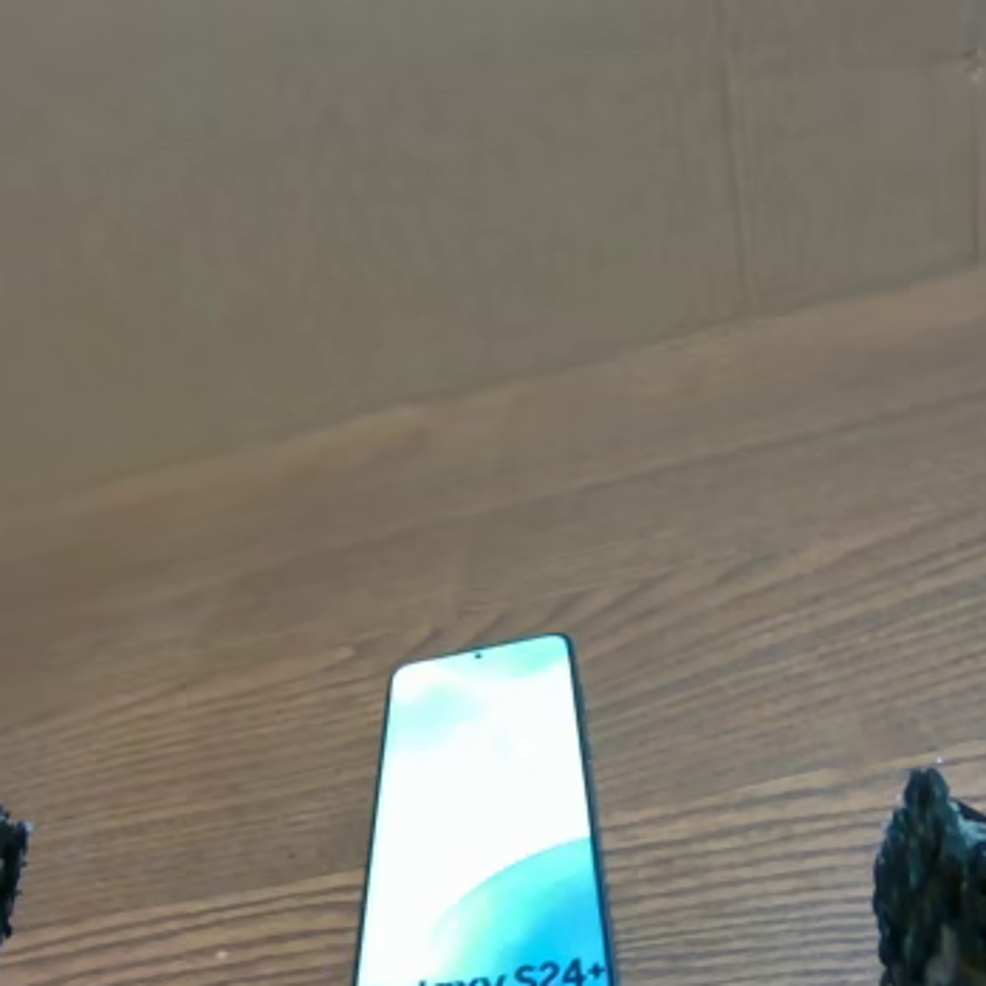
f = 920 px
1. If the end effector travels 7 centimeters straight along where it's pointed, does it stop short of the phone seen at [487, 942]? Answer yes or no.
yes
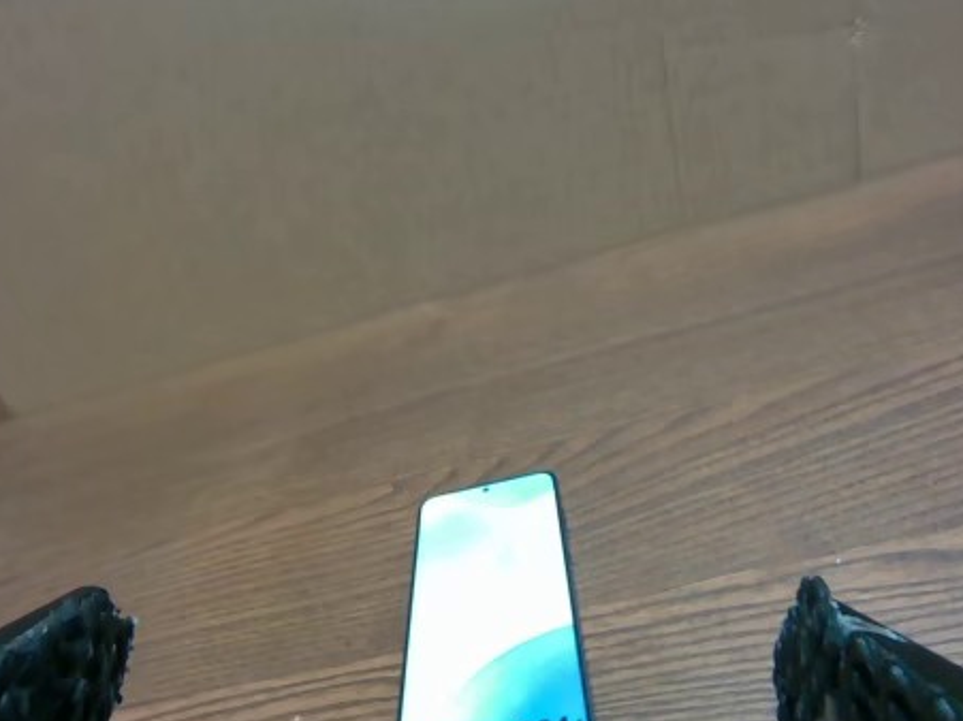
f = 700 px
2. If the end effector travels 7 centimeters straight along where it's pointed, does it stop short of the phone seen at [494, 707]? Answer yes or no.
yes
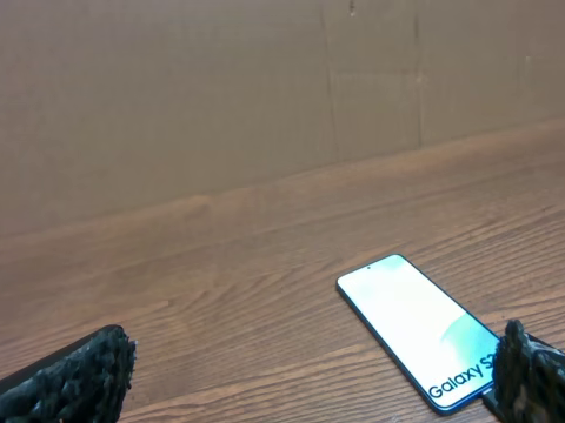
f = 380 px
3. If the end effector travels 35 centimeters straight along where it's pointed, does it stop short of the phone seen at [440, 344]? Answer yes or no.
no
